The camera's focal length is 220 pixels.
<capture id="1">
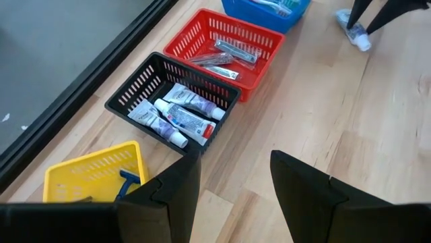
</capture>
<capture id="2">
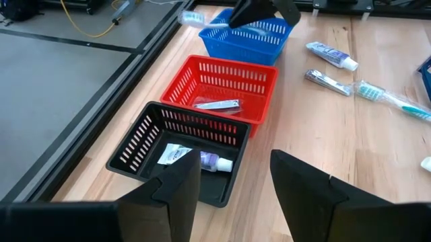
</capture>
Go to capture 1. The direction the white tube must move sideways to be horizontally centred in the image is right.
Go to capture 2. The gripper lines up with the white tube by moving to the right.
